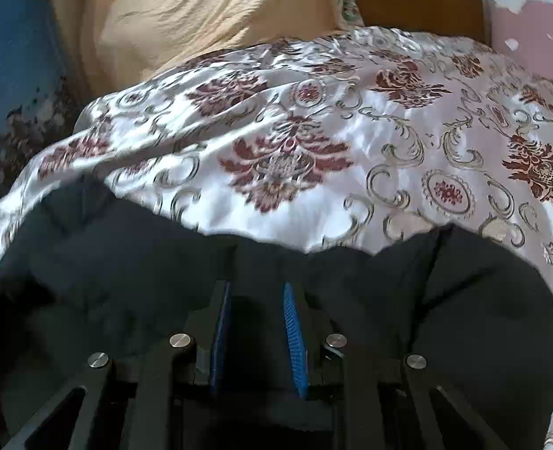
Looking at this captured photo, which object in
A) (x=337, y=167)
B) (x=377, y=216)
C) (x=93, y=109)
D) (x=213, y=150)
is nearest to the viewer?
(x=377, y=216)

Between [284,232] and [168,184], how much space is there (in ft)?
0.514

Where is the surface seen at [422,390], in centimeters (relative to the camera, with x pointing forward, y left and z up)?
(5.5, -4.0, -4.4)

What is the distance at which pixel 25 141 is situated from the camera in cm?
61.9

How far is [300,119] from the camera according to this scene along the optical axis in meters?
0.380

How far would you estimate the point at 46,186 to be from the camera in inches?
12.66

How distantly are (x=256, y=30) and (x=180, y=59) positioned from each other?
283 mm

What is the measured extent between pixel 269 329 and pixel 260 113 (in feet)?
1.201

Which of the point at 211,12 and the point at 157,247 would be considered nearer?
the point at 157,247

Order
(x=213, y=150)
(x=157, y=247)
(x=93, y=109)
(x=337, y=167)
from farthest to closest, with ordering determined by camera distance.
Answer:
1. (x=93, y=109)
2. (x=213, y=150)
3. (x=337, y=167)
4. (x=157, y=247)

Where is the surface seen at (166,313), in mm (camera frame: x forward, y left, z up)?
(137, 60, -49)

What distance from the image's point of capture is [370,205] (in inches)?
9.92

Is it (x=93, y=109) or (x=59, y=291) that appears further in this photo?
(x=93, y=109)

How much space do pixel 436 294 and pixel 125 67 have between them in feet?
3.793

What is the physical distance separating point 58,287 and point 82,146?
337 mm

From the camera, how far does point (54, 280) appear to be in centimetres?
15.0

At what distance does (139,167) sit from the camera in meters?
0.333

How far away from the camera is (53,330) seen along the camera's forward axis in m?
0.123

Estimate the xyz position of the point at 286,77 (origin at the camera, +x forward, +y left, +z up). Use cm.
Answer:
(47.9, -2.5, 28.8)

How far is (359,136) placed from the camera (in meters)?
0.334

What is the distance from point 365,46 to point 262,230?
91.6 centimetres

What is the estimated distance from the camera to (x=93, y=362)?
5.8 centimetres

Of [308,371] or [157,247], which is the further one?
[157,247]
